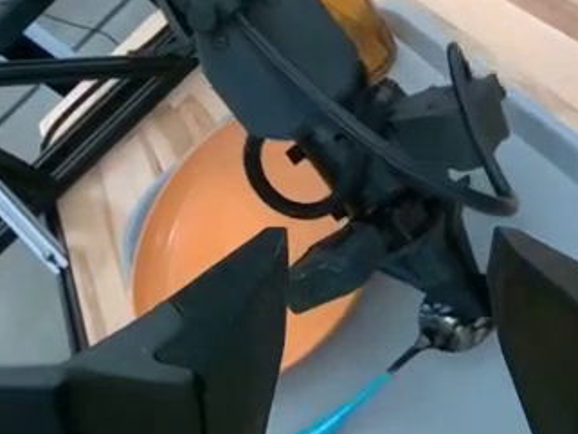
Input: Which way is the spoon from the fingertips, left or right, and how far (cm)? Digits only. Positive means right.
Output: 5.9
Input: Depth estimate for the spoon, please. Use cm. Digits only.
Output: 34.5
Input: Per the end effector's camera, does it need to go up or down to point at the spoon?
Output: down
